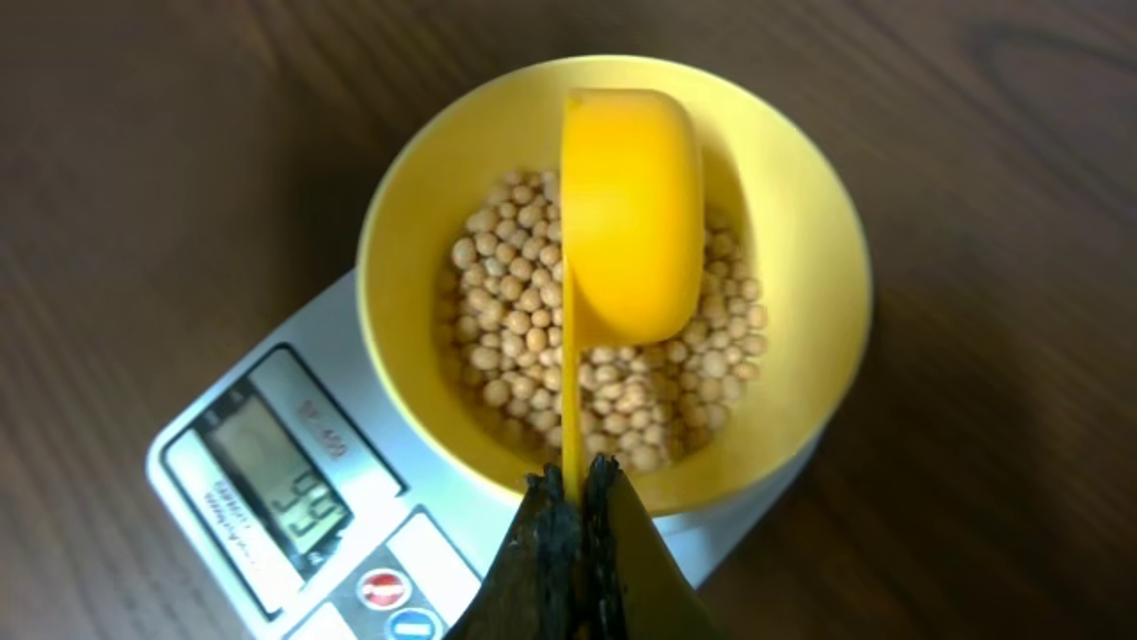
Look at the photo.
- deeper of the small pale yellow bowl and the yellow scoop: small pale yellow bowl
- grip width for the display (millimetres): 19
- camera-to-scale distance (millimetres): 174
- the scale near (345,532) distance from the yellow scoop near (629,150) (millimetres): 139
